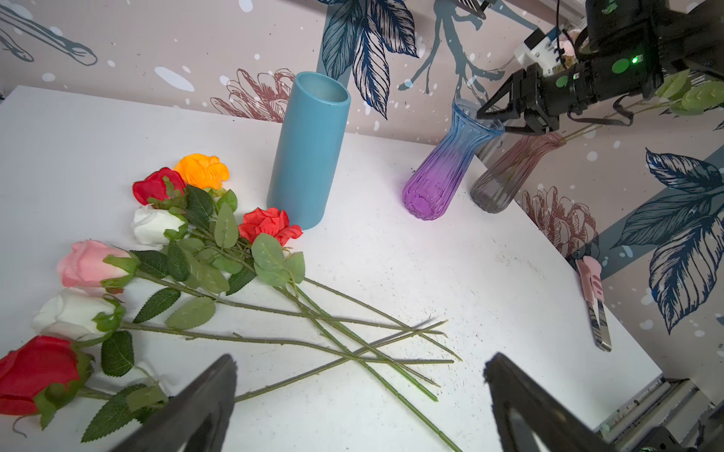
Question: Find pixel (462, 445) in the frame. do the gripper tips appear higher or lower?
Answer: The gripper tips are higher in the frame.

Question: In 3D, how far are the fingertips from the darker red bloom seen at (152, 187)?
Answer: The separation between the fingertips and the darker red bloom seen at (152, 187) measures 389mm.

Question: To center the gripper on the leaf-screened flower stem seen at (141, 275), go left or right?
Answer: Horizontally, the leaf-screened flower stem seen at (141, 275) is offset from the gripper to the left.

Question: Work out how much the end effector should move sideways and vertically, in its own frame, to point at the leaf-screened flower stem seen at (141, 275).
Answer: In the end effector's frame, pointing the fingers straight at the leaf-screened flower stem seen at (141, 275) calls for a shift of 251mm left and 98mm down.

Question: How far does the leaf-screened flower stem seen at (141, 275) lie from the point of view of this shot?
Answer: From the lens, the leaf-screened flower stem seen at (141, 275) is about 295mm away.

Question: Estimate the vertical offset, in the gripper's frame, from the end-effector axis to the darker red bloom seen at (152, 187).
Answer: The up/down offset of the darker red bloom seen at (152, 187) from the tool axis, in the gripper frame, is 29mm down.

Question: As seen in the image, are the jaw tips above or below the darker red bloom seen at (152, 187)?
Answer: In the image, the jaw tips are below the darker red bloom seen at (152, 187).

